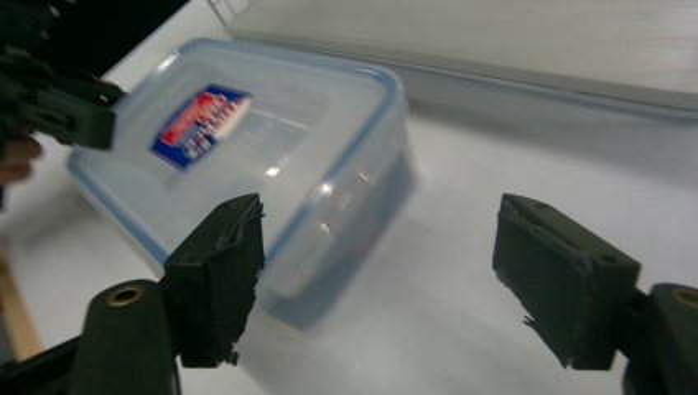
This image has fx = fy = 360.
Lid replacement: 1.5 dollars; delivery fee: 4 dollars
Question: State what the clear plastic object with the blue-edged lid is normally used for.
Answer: It is normally used for storing food or other small items.

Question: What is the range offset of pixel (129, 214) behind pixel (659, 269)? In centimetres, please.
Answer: 2.6

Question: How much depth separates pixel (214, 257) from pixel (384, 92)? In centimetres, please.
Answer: 8.5

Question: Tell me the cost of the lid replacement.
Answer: The lid replacement costs 1.5 dollars.

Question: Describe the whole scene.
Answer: A clear plastic box with a blue-edged lid and a red, white and blue label is tilted on a white surface. Black gripper fingers reach in from the bottom of the view, and another dark gripper is at the upper left near someone's fingers. A pale, flat panel runs along the top right.

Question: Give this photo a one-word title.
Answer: Container

